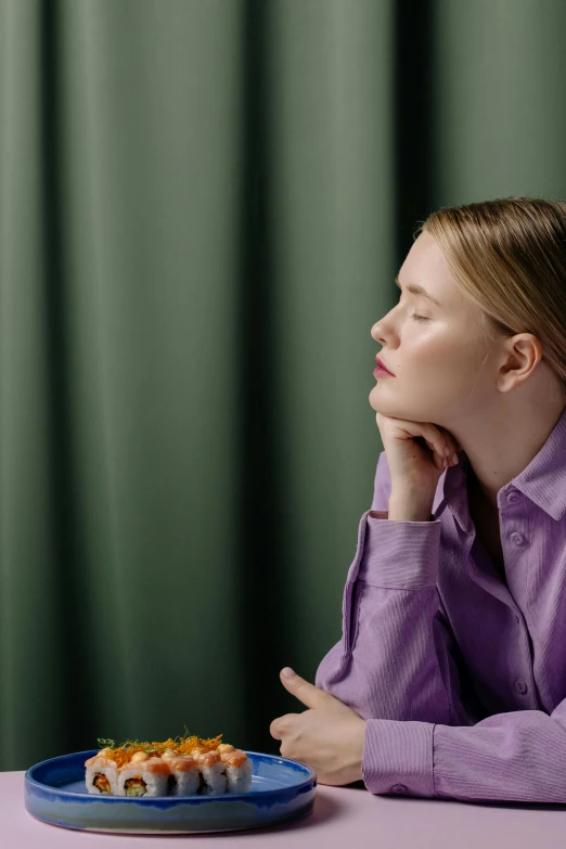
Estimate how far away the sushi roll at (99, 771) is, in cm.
183.6
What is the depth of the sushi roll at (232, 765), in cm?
184.1
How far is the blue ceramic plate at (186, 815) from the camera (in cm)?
178.6
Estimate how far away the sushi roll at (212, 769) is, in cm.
183.0
